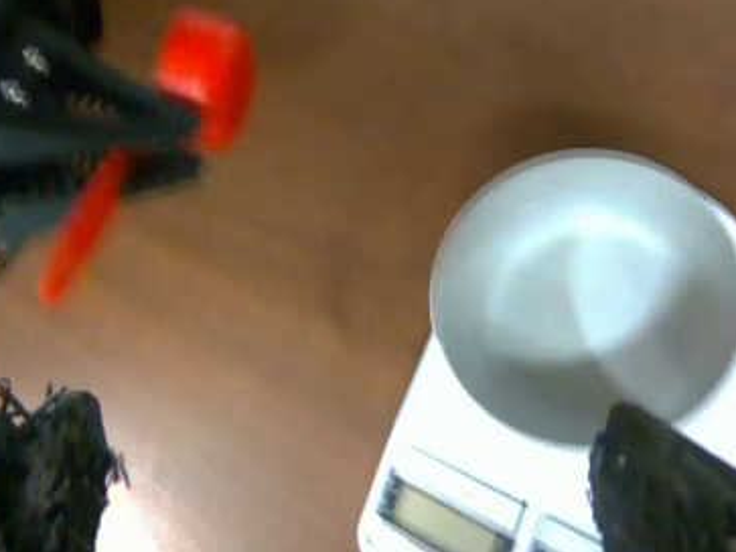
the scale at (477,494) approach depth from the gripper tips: 14.6 centimeters
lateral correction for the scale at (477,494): Right: 5.5 centimeters
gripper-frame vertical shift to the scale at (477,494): Down: 18.3 centimeters
